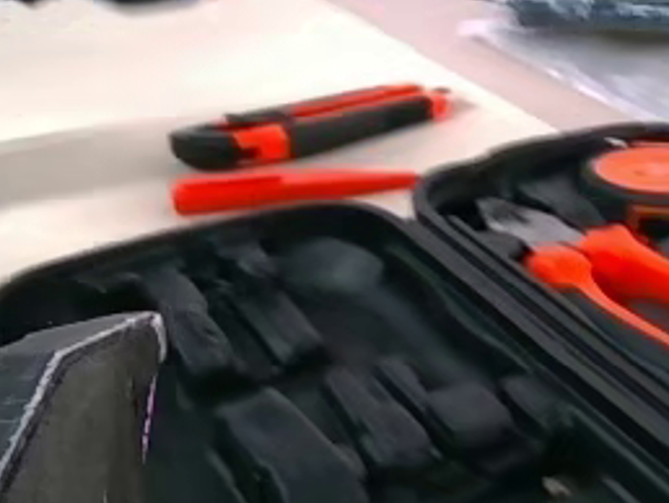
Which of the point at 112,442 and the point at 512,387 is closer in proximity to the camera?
the point at 112,442

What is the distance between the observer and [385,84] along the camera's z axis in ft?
1.871

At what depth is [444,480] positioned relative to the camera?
255 mm

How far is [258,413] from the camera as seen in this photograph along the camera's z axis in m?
0.272

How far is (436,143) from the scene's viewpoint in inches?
19.52

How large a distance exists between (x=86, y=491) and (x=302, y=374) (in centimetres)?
22.6

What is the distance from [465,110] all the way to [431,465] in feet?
1.004

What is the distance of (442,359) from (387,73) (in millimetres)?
314

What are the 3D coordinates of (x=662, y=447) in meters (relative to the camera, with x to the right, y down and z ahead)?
(0.081, 0.048, 0.245)

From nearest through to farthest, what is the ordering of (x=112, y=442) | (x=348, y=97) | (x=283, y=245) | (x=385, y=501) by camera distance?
(x=112, y=442) < (x=385, y=501) < (x=283, y=245) < (x=348, y=97)

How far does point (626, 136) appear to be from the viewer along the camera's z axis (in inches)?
16.43

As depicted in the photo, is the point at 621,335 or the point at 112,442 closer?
the point at 112,442

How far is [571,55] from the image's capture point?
0.602m

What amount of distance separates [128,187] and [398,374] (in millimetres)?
209

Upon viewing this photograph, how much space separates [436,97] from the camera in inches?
20.75

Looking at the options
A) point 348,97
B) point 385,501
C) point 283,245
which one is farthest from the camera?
point 348,97

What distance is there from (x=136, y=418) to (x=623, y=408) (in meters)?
0.188

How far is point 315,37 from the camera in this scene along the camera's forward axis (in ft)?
2.123

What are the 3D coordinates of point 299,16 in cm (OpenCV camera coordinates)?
(-2.1, -15.3, 68.9)

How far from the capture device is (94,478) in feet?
0.261

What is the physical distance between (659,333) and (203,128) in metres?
0.255

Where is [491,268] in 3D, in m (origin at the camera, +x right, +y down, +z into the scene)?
(0.049, 0.005, 0.317)
